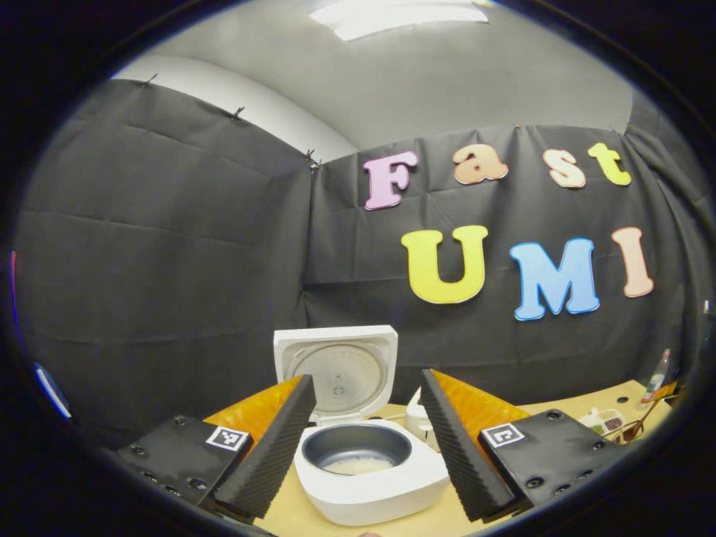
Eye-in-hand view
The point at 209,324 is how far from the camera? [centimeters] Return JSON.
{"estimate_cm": 75.5}
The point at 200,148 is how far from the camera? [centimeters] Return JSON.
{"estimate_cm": 76.3}
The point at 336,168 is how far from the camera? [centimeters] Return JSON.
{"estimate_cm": 136.1}
